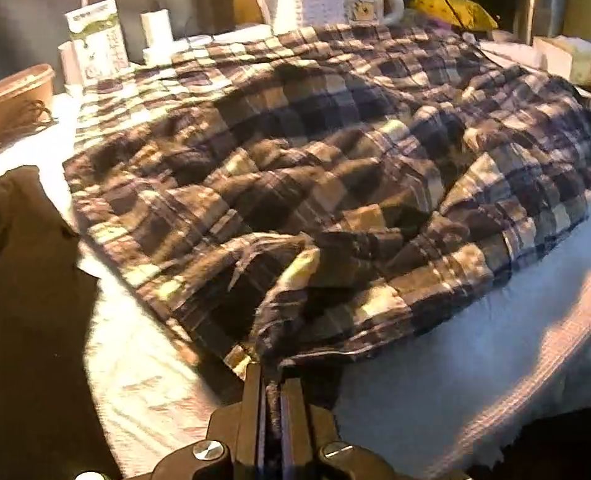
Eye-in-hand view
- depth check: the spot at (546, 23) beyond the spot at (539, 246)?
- Yes
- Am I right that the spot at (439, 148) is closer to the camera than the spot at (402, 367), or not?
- No
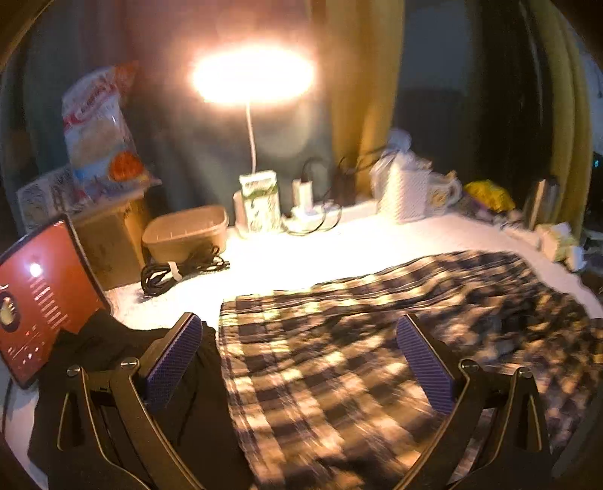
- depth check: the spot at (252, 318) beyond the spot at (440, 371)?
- Yes
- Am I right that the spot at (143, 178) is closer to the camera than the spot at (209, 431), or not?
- No
